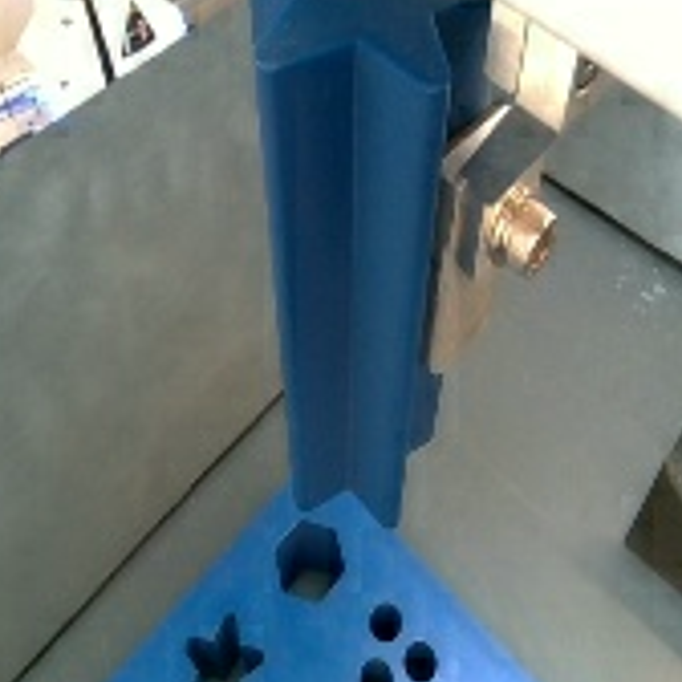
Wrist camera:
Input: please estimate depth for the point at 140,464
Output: The point at 140,464 sits about 44.1 centimeters away.
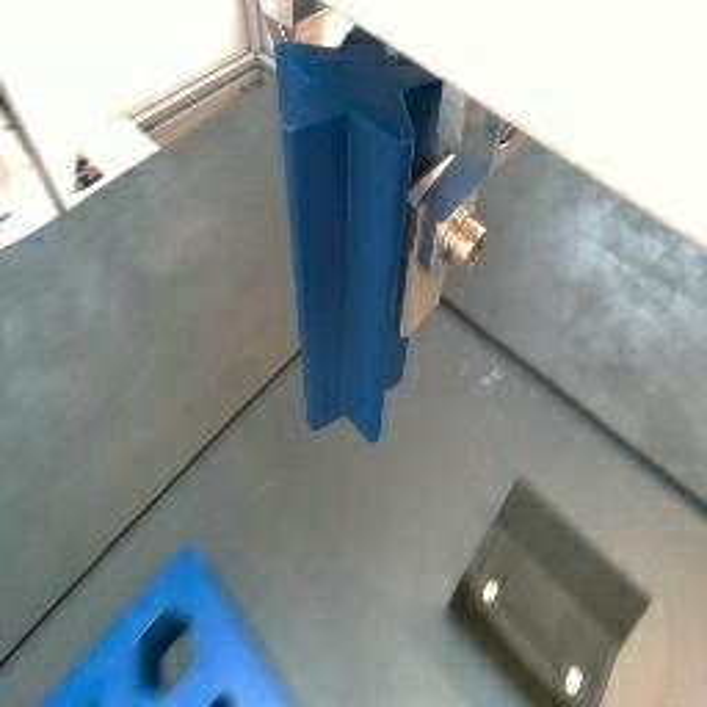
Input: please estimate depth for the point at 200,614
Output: The point at 200,614 sits about 32.5 centimeters away.
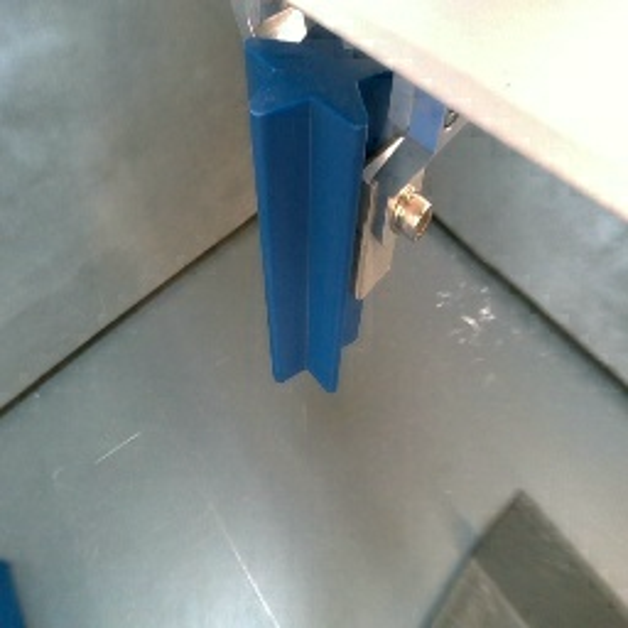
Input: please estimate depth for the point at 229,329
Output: The point at 229,329 sits about 29.1 centimeters away.
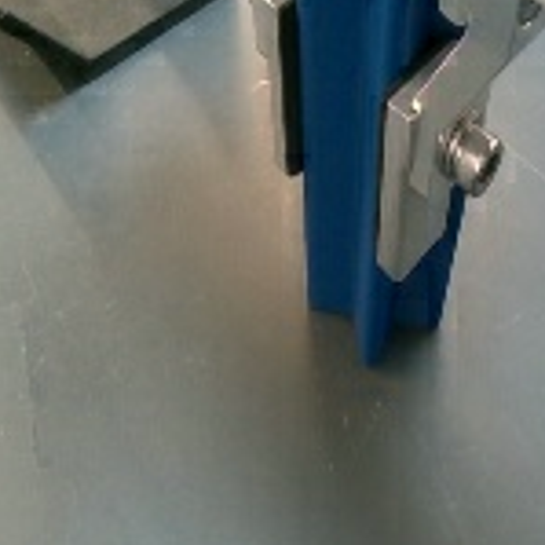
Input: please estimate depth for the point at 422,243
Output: The point at 422,243 sits about 13.5 centimeters away.
